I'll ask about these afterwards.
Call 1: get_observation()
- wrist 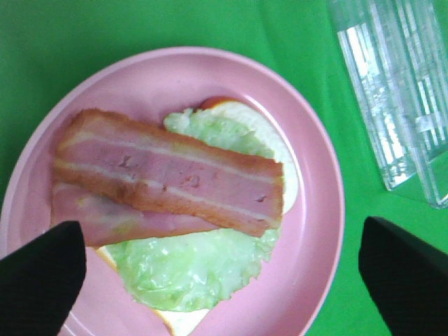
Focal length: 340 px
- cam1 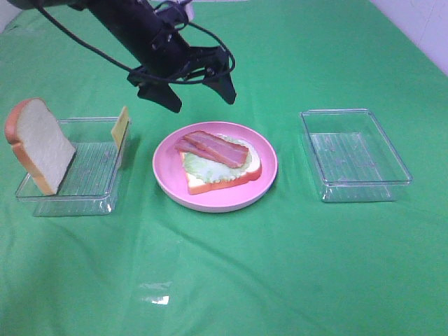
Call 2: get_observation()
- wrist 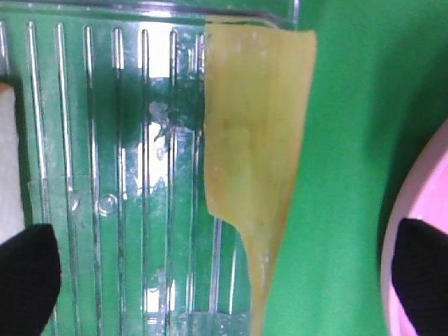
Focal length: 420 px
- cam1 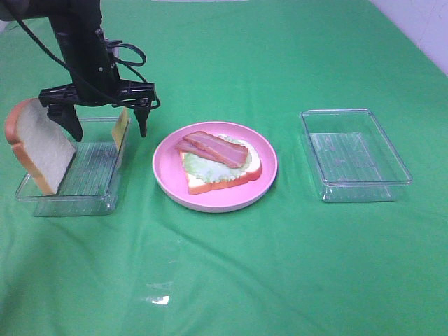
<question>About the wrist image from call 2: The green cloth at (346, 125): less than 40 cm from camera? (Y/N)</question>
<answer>Y.</answer>
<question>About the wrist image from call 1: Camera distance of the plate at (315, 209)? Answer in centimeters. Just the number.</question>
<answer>25.2</answer>
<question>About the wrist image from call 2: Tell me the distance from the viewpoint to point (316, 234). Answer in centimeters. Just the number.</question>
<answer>19.7</answer>
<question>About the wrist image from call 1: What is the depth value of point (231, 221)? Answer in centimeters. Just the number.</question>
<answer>21.3</answer>
